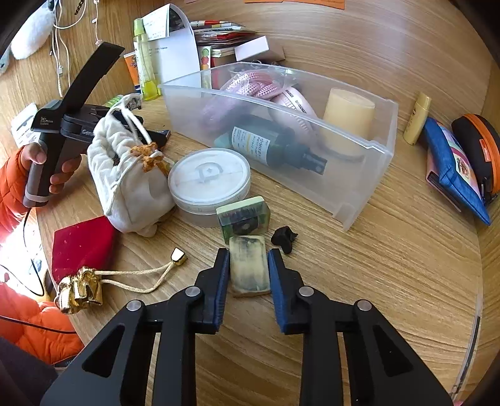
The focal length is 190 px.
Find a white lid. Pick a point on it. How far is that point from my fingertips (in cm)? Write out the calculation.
Where the fingertips would meet: pixel (248, 260), depth ≈ 12.9 cm
White lid: pixel (212, 178), depth ≈ 14.1 cm
Forward = object depth - fingertip depth = 14.1 - 12.9 = 1.2 cm
Right of the fingertips ≈ -2.7 cm
Down from the fingertips ≈ -5.8 cm
Straight-line distance = √(forward² + right² + down²) = √(1.2² + (-2.7)² + (-5.8)²) = 6.5 cm
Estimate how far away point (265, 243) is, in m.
0.138
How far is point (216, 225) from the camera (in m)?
0.145
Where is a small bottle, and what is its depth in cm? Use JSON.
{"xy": [261, 140], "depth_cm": 15.2}
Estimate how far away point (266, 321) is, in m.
0.103
